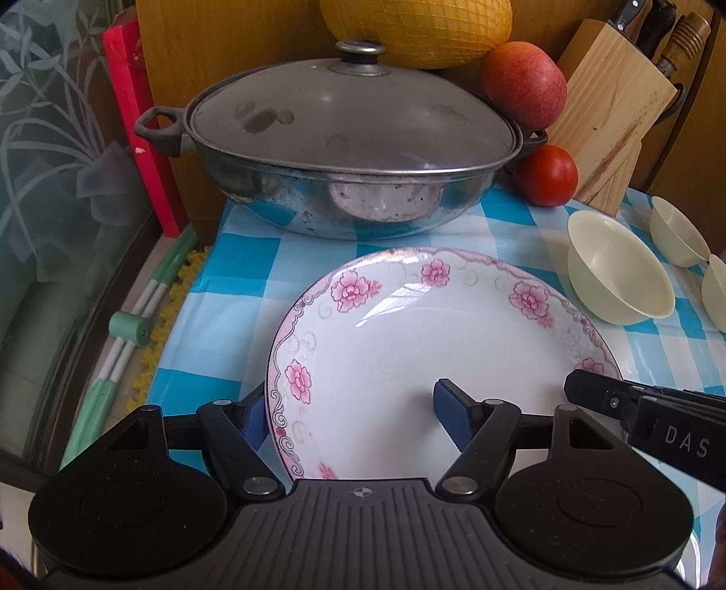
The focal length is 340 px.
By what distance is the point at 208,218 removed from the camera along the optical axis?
0.562m

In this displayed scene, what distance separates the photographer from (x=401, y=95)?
196 millimetres

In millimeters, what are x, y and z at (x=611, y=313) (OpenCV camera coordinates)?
(182, 5, 200)

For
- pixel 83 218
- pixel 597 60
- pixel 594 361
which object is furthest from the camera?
pixel 83 218

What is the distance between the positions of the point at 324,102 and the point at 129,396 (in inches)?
20.60

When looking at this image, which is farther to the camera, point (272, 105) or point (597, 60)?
point (597, 60)

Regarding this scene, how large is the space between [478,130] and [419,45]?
0.088 metres

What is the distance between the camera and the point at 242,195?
0.191 metres

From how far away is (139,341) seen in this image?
489 mm

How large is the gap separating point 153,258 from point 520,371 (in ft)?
2.364

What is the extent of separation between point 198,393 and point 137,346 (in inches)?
17.62

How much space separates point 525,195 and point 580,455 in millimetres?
303

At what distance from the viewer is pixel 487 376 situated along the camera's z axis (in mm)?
170

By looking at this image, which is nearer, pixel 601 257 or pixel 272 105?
pixel 272 105

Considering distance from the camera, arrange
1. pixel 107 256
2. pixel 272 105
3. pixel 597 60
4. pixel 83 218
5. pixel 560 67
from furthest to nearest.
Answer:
1. pixel 107 256
2. pixel 83 218
3. pixel 560 67
4. pixel 597 60
5. pixel 272 105

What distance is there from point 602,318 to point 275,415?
9.34 inches

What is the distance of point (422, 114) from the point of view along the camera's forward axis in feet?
0.614

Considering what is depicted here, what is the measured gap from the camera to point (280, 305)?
0.205 m

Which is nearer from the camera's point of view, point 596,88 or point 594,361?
point 594,361

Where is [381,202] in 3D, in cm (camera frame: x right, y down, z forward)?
(1.1, -5.7, 18.0)

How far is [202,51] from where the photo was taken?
0.299 m

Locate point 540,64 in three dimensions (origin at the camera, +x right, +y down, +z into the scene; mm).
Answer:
(145, -197, 194)

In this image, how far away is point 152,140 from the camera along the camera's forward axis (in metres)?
0.200
